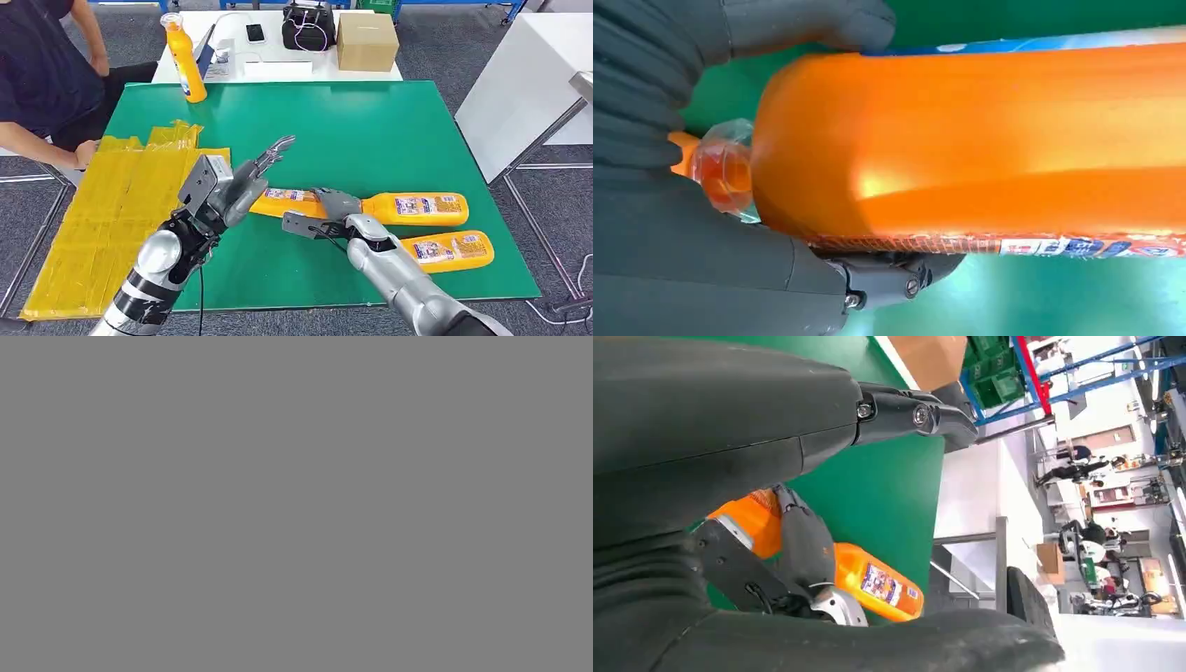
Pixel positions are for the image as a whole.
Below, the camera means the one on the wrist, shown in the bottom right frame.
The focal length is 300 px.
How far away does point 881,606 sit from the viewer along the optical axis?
0.52 m

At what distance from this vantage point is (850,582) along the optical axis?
468mm
